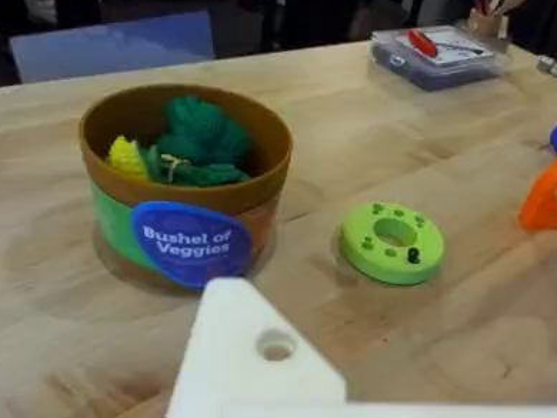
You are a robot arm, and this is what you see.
* **the lime-green disc depth estimate:** 450mm
* **viewer distance to the dark green vegetable:** 367mm
* **the lime-green disc_width:** 88mm
